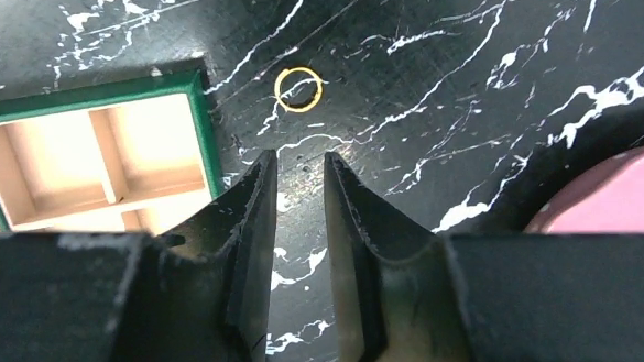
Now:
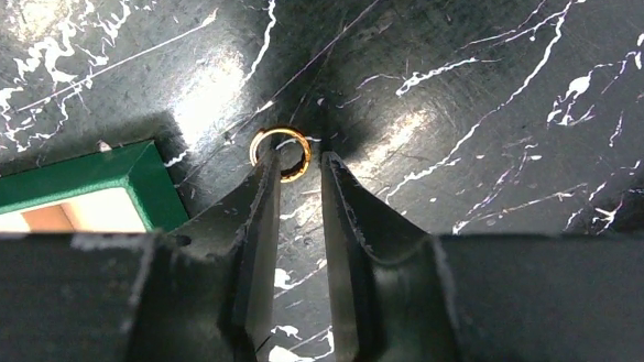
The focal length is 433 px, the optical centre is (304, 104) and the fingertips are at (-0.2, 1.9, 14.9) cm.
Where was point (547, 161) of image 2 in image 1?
[485, 114]
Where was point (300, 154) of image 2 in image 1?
[312, 92]
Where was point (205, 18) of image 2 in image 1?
out of view
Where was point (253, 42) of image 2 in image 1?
out of view
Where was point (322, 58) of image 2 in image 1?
[338, 18]
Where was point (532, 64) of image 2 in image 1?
[479, 40]
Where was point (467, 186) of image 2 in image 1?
[429, 130]
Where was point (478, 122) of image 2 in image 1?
[441, 80]
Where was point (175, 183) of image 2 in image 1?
[209, 109]
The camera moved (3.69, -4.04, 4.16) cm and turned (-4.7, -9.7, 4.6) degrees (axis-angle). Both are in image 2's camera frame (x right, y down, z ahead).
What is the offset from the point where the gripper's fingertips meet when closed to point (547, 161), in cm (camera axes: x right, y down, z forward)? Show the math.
In image 1: (485, 114)
Lens distortion: small
Corrected for the turn = (485, 114) rotated by (4.7, 9.7, -4.6) degrees = (578, 59)
Shift in y = 59 - 161 = -102 px
Pixels from centre = 59 - 104 = -45 px
Depth = (focal length * move down - pixels from centre * move ahead) / shift = (433 * (-4.04) - (-45) * 4.16) / (-102) = (-1749.32 - (-187.2)) / (-102) = -1562.12 / (-102) = 15.3 cm
Right of the camera = (x - centre x) * depth / focal length = (547 - 304) * 15.3 / 433 = 8.6 cm
Down from the camera = (y - centre y) * depth / focal length = (161 - 104) * 15.3 / 433 = 2.0 cm
Offset = (right, down, depth) - fingertips = (8.6, 2.0, 15.3) - (-0.2, 1.9, 14.9) = (8.8, 0.1, 0.4) cm
Would the fingertips close on that exact spot? no
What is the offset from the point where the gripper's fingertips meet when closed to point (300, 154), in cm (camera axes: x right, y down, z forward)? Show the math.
In image 1: (312, 92)
Lens distortion: small
Corrected for the turn = (312, 92) rotated by (4.7, 9.7, -4.6) degrees = (384, 52)
Shift in y = 52 - 154 = -102 px
Pixels from centre = 52 - 104 = -52 px
Depth = (focal length * move down - pixels from centre * move ahead) / shift = (433 * (-4.04) - (-52) * 4.16) / (-102) = (-1749.32 - (-216.32)) / (-102) = -1533 / (-102) = 15.0 cm
Right of the camera = (x - centre x) * depth / focal length = (300 - 304) * 15.0 / 433 = -0.1 cm
Down from the camera = (y - centre y) * depth / focal length = (154 - 104) * 15.0 / 433 = 1.7 cm
Offset = (right, down, depth) - fingertips = (-0.1, 1.7, 15.0) - (-0.2, 1.9, 14.9) = (0.1, -0.2, 0.1) cm
Would the fingertips close on that exact spot? yes
